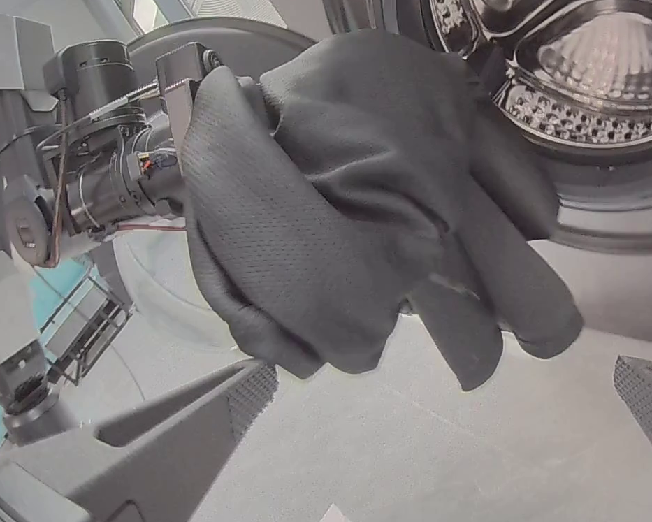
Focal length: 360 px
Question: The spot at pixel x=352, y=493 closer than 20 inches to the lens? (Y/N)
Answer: N

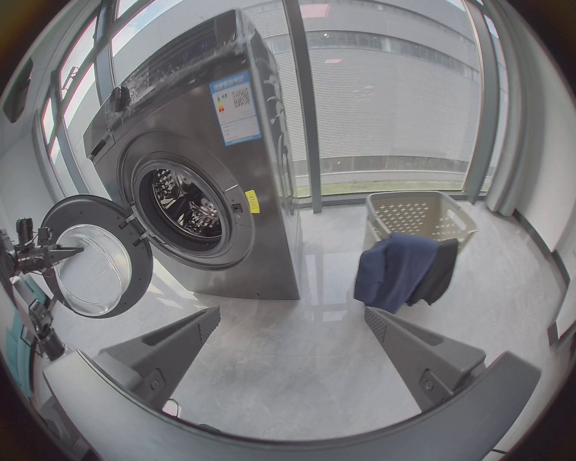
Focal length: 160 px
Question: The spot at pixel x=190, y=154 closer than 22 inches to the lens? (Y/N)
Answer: Y

